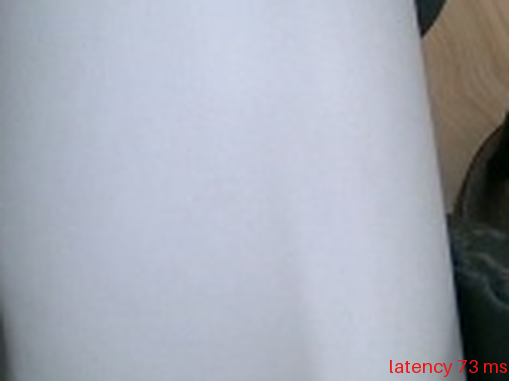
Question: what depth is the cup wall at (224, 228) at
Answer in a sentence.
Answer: Its depth is about 0.075 m.

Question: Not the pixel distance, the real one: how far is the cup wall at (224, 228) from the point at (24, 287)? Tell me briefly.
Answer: 0.024 m or so.

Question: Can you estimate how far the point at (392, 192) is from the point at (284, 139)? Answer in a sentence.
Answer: It's about 0.014 m.

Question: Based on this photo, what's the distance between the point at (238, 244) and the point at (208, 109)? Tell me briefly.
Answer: Close to 0.015 m.

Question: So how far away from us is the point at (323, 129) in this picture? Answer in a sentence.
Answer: It's about 0.081 m away.

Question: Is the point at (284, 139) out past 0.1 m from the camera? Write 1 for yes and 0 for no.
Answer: 0

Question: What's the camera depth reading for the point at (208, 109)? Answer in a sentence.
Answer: It's roughly 0.078 m from the lens.

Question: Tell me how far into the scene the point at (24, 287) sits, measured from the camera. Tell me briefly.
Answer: 0.078 m.

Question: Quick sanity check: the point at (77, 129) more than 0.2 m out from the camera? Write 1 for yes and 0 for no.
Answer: 0

